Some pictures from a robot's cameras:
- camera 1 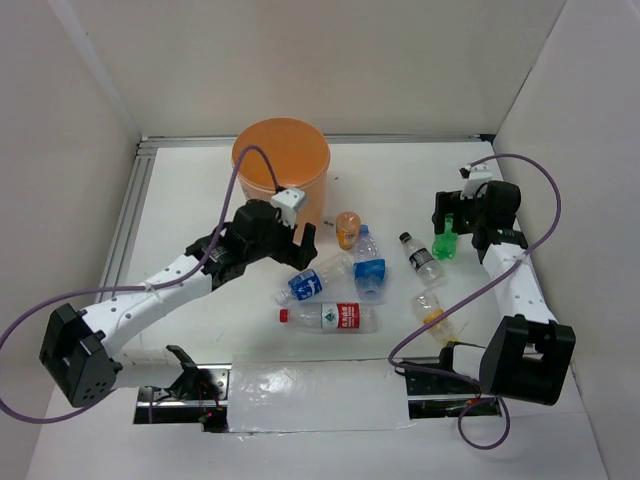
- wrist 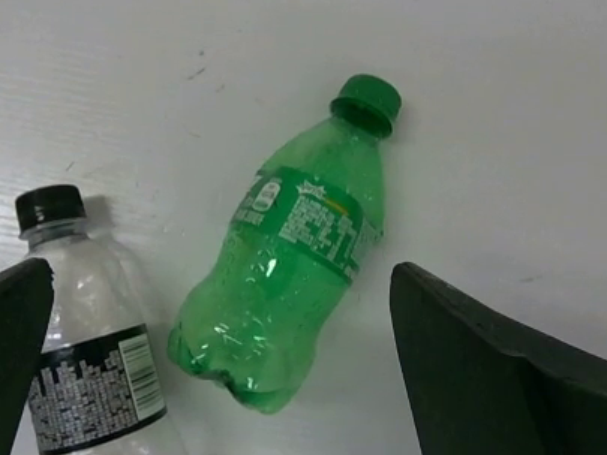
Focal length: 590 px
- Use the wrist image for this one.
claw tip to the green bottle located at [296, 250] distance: 0.092m
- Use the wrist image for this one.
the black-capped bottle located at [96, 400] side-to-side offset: left 0.052m
